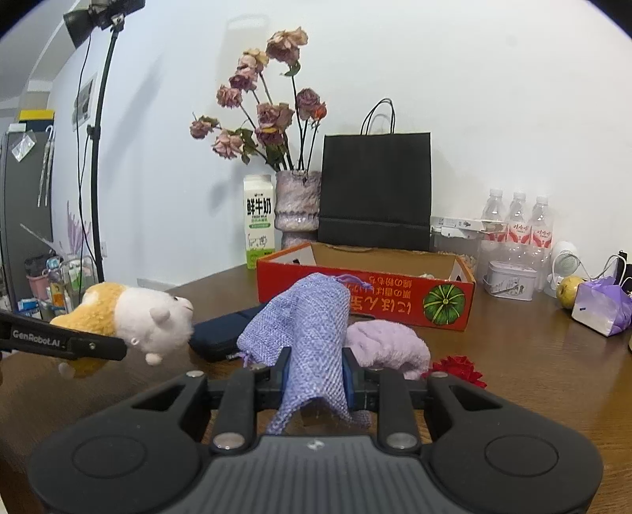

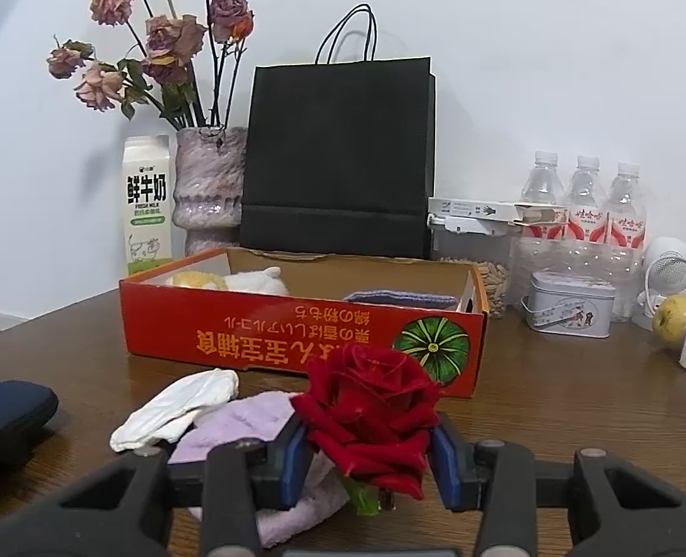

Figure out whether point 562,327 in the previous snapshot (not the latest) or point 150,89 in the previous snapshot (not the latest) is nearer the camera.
It looks like point 562,327 in the previous snapshot (not the latest) is nearer.
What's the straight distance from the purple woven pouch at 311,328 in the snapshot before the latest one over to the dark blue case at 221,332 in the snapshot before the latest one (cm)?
Just about 21.2 centimeters.
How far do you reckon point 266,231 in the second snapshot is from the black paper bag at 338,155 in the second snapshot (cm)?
approx 14.3 centimeters
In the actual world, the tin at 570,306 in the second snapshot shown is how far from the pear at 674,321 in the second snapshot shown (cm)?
It comes to 13.2 centimeters.
